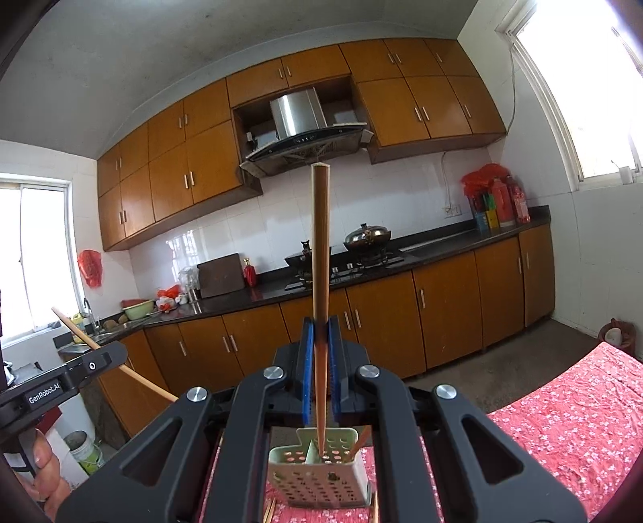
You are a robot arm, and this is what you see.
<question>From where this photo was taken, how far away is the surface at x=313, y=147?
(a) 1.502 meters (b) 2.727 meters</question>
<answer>(a)</answer>
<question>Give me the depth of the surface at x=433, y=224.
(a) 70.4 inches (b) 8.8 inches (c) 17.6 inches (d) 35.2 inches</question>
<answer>(a)</answer>
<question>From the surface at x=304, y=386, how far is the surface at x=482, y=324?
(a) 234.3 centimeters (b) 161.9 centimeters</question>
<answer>(b)</answer>
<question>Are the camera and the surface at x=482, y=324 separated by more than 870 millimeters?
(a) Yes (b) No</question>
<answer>(a)</answer>
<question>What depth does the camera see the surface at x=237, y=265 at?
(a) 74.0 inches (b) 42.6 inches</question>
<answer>(a)</answer>
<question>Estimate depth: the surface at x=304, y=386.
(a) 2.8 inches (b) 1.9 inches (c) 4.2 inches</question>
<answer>(a)</answer>
